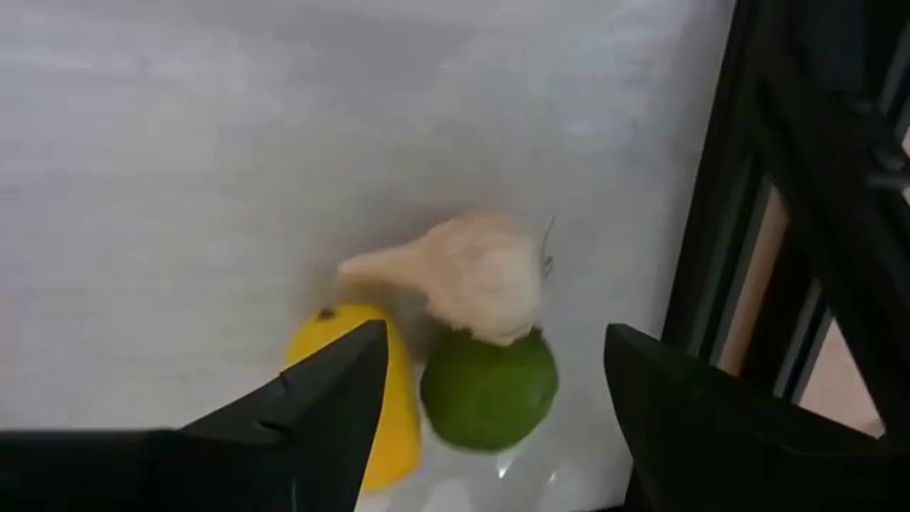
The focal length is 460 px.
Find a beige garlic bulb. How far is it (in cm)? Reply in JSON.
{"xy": [462, 273], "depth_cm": 14.8}
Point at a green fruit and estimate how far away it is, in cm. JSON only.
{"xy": [488, 387], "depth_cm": 16.0}
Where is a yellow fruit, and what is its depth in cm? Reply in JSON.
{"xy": [397, 413], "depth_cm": 15.3}
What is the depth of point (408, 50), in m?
0.152
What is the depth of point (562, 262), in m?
0.195
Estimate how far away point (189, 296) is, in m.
0.169
